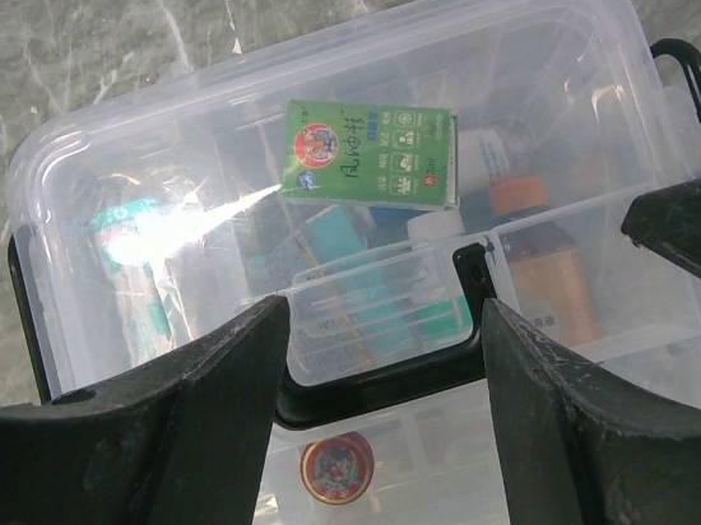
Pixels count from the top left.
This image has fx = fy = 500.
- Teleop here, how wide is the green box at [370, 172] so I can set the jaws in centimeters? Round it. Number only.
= 3
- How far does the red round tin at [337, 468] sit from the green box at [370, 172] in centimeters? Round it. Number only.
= 10
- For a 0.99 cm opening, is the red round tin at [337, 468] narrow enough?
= no
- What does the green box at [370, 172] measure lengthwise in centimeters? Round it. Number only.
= 6
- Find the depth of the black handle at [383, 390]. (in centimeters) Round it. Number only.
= 15
